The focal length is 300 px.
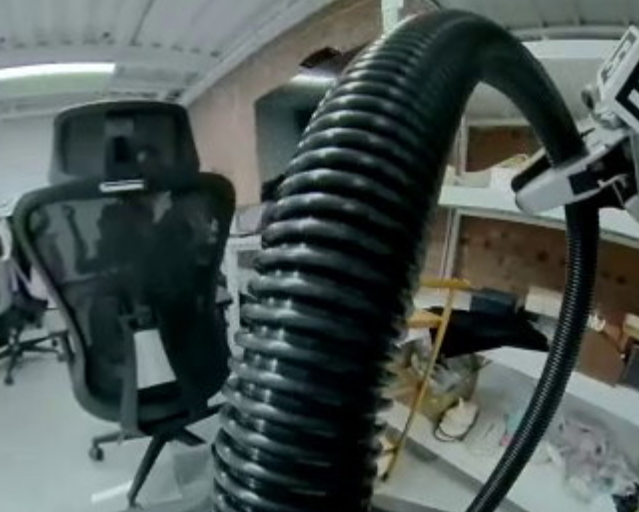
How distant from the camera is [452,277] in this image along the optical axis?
1587 mm

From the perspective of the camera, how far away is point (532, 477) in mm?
739

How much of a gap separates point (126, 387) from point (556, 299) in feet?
4.990

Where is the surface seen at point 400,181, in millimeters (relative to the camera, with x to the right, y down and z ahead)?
(19, -18, 72)

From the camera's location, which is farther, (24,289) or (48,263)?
(24,289)

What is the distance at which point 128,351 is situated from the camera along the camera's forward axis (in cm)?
64.1

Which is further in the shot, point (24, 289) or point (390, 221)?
point (24, 289)

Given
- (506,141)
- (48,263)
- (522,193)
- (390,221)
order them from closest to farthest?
(390,221) < (522,193) < (48,263) < (506,141)

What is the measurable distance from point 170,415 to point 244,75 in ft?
10.670

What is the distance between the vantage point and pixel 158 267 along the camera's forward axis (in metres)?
0.685

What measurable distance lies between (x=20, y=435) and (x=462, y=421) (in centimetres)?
203.6

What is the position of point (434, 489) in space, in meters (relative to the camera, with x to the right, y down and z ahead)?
(0.469, 0.836, 0.882)

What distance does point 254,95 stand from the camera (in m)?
2.854

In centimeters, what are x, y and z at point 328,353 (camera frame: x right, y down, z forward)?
(0.2, 1.9, 5.8)

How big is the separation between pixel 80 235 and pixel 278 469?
73.4 cm

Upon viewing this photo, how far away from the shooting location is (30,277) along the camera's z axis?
148.1cm

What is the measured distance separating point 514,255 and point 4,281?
2817 millimetres

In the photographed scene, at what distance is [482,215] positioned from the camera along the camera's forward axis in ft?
4.581

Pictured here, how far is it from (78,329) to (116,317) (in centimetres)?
11.8

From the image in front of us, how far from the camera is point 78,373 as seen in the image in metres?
0.626

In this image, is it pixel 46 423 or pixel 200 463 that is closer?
pixel 200 463

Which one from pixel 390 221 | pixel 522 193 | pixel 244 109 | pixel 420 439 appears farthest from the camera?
pixel 244 109

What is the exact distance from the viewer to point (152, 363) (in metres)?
0.674
